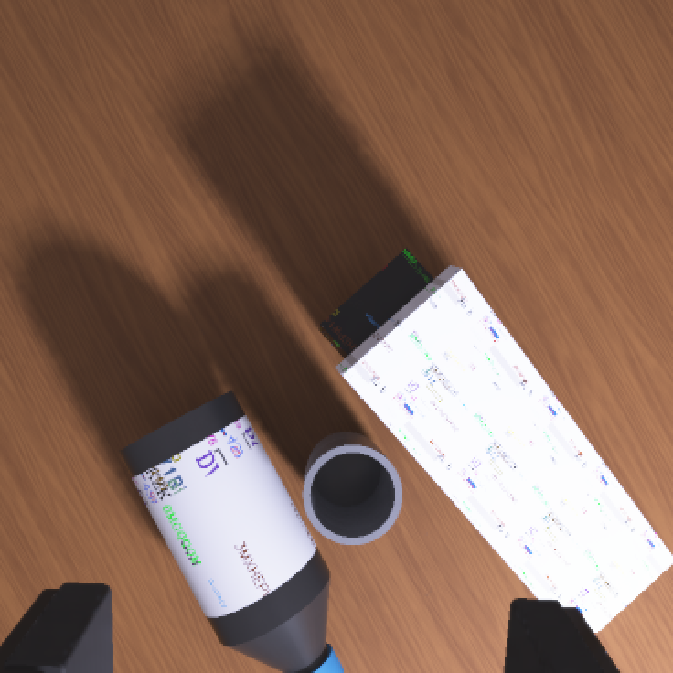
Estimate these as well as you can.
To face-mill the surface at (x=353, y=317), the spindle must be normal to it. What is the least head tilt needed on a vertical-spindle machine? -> 0°
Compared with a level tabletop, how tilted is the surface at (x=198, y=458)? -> 15°
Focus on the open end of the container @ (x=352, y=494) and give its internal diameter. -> 0.040 m
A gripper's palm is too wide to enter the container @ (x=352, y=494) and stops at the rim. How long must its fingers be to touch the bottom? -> 0.060 m
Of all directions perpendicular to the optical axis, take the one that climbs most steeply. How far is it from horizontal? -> 3°
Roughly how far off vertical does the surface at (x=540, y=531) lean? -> 71°
